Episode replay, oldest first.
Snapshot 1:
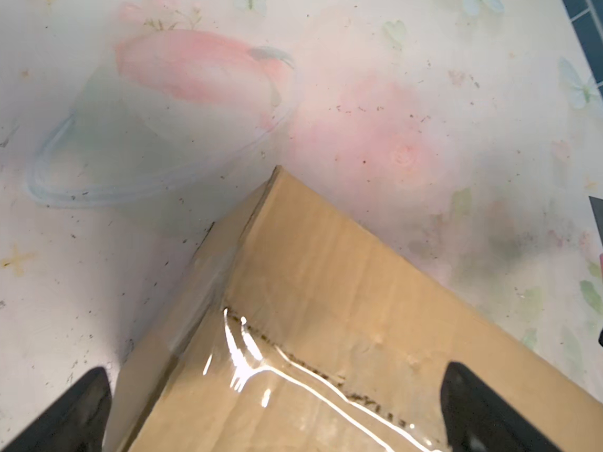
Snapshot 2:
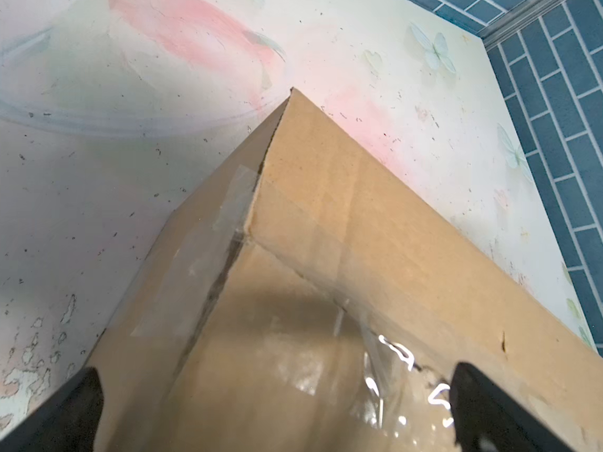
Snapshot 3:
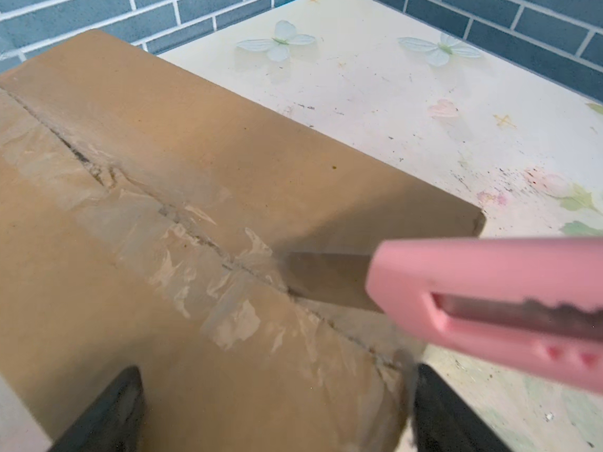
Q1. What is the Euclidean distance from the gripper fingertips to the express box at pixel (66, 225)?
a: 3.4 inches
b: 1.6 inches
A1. a

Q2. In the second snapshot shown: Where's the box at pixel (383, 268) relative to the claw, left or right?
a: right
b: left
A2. a

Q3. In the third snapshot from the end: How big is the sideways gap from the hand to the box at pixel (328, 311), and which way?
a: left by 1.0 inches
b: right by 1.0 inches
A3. b

